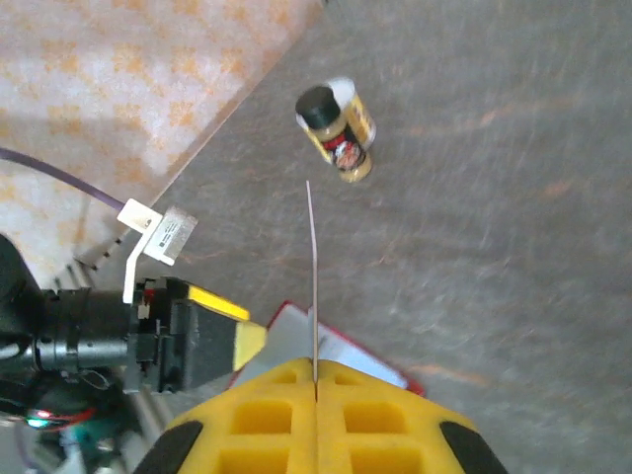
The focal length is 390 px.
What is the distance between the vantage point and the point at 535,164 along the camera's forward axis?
0.333 m

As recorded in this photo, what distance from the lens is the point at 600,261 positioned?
26.7 centimetres

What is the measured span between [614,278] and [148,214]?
0.335 m

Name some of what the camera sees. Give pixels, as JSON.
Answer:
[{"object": "credit card", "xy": [315, 286]}]

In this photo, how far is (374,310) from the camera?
13.19 inches

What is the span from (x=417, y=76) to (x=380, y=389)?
47.9cm

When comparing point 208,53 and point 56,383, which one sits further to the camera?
point 208,53

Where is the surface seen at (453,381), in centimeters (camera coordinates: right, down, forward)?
(9.5, 10.5, 27.3)

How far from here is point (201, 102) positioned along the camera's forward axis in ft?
2.402

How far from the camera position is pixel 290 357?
13.79 inches

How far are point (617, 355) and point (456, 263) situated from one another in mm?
121

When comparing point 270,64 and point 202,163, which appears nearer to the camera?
point 202,163

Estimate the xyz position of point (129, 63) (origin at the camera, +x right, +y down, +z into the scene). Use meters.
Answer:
(-0.315, -0.282, 0.633)

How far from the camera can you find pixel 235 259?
1.521 ft

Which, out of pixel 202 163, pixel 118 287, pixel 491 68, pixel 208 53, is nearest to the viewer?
pixel 491 68

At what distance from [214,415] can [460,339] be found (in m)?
0.257

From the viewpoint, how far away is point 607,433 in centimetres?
21.9

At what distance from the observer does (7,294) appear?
0.205m
